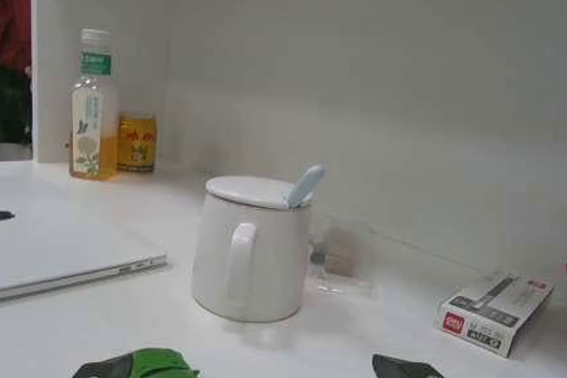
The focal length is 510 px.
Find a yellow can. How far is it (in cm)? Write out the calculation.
Position in the image: (138, 127)
Edge pixels: (135, 171), (139, 114)
Span in the image = √((139 - 135)² + (171 - 114)²) = 57 px
Physical span ≈ 8.5 cm
Depth = focal length · physical span / span in the image = 510 · 8.5 / 57 = 76.1 cm
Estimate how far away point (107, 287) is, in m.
0.416
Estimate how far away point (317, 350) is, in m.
0.365
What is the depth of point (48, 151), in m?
0.802
